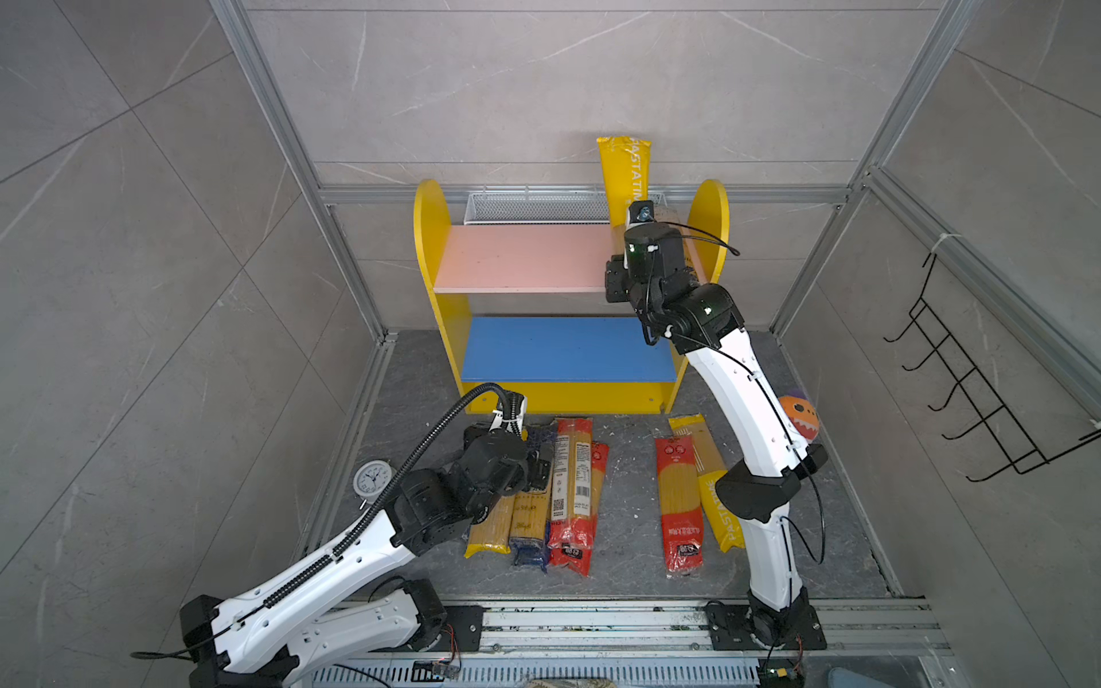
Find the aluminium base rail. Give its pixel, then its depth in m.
(674, 644), 0.746 m
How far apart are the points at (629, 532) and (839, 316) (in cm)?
73.4
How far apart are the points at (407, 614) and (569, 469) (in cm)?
39.7
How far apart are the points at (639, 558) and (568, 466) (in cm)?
22.8
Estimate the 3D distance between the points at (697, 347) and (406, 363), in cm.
88.7
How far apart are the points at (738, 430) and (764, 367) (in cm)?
71.9
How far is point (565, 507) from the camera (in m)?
0.84
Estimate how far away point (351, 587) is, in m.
0.44
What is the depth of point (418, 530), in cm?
44.6
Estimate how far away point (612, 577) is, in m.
0.81
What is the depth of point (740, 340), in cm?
49.7
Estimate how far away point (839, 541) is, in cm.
85.7
